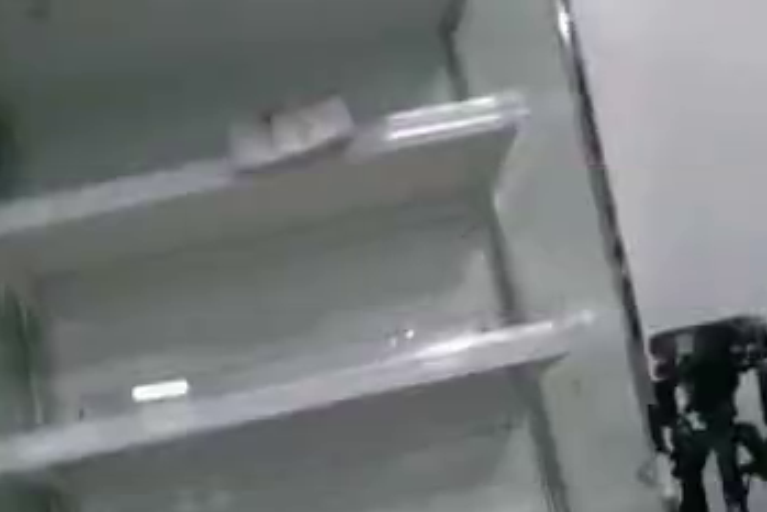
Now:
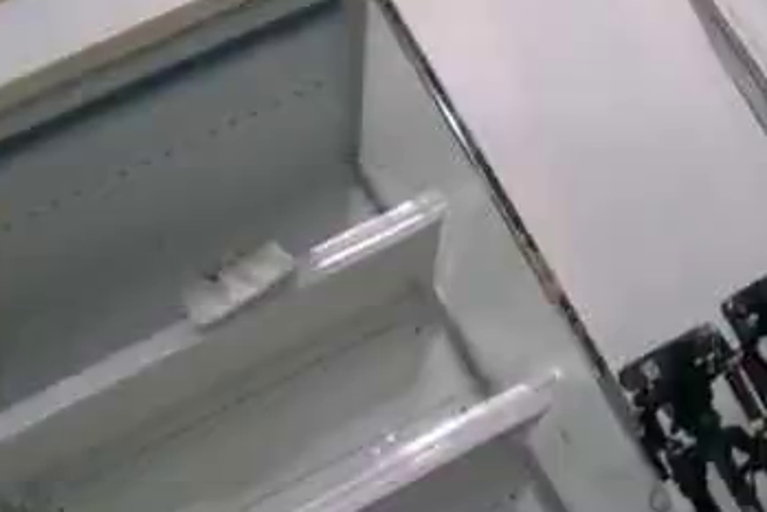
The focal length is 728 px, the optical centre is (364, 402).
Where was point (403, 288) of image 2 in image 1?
[458, 187]
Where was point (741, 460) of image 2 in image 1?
[744, 460]
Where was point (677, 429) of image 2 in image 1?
[691, 410]
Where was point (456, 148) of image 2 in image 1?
[557, 48]
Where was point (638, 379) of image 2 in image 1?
[668, 349]
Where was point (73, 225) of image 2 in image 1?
[140, 23]
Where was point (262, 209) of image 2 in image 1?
[341, 63]
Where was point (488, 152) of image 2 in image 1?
[590, 66]
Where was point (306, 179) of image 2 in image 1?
[396, 42]
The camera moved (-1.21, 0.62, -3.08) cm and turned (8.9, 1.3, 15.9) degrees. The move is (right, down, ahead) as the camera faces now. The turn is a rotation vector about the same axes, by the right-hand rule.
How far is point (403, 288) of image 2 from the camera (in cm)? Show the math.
Same point in image 1: (458, 187)
Lens distortion: small
With the camera's turn undone = (458, 187) rotated by (-8.9, -1.3, -15.9) degrees = (394, 290)
Shift in x = 394 - 403 = -9 px, too small to triangulate
Depth by eye ~ 142.4 cm
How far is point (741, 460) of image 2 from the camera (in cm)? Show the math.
Same point in image 1: (744, 460)
Lens distortion: small
With the camera's turn undone = (744, 460) rotated by (-8.9, -1.3, -15.9) degrees = (745, 468)
Shift in y = 468 - 460 = 8 px, too small to triangulate
Depth by eye ~ 117.0 cm
